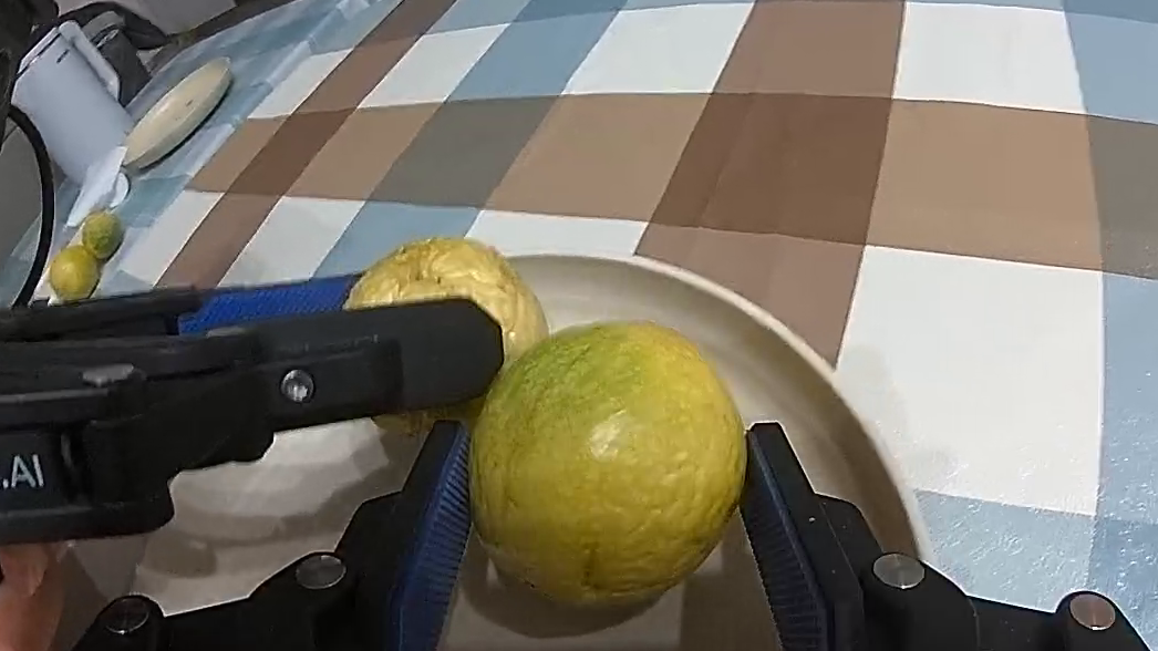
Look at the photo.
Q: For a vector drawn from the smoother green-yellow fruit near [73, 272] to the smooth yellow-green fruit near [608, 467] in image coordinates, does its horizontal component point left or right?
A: right
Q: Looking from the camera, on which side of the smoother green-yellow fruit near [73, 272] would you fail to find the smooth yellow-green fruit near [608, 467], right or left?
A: left
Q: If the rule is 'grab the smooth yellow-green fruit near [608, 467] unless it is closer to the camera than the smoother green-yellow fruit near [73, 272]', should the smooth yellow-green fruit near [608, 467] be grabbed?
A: no
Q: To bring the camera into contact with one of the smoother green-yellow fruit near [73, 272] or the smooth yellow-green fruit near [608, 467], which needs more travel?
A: the smoother green-yellow fruit
